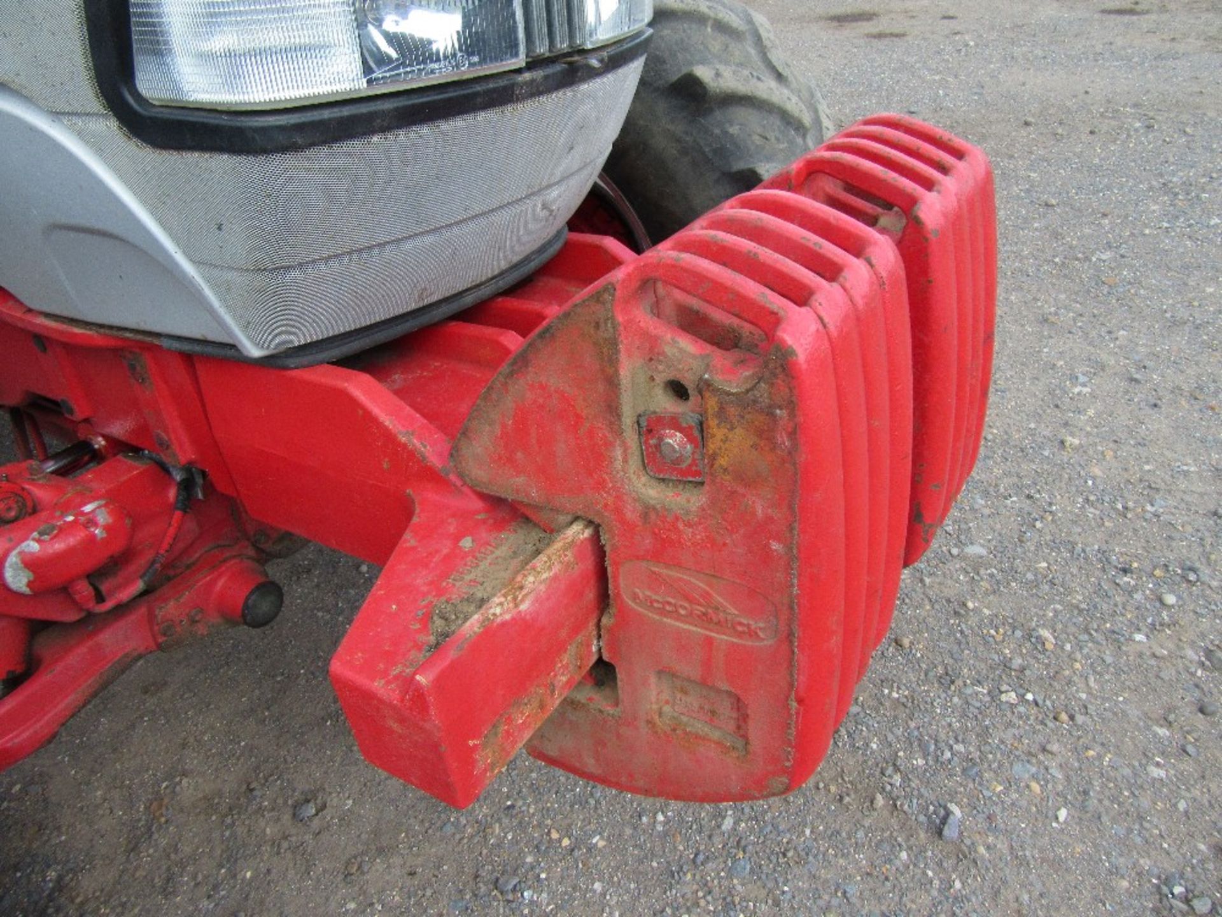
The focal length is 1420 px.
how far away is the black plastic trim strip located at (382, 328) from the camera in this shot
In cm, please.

139.5 centimeters

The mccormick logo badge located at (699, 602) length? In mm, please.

138 millimeters

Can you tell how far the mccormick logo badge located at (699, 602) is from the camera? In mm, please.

1197 millimeters

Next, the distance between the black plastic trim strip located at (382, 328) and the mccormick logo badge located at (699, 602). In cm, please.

43.7 centimeters

